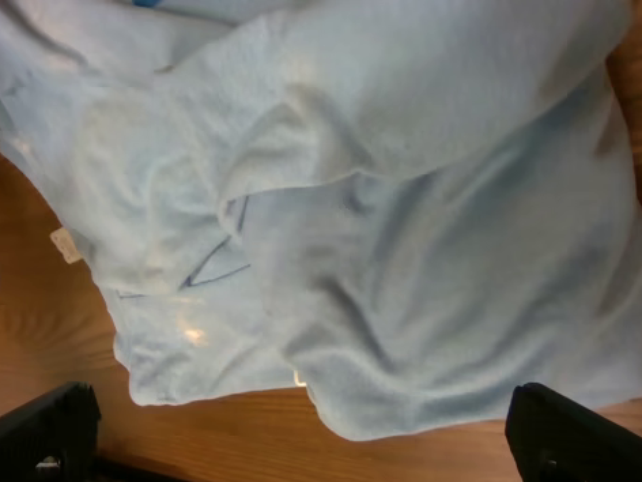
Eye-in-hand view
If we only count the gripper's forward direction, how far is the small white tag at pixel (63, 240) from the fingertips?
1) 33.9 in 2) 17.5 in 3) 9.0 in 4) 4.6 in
3)
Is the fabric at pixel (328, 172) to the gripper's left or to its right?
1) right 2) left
1)
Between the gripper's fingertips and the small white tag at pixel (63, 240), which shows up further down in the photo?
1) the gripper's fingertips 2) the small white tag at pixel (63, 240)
1)
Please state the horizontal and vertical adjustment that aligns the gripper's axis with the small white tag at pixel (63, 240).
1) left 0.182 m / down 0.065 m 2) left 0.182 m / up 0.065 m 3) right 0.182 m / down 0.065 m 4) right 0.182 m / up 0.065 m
1)
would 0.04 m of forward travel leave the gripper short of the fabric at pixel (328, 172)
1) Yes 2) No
1)
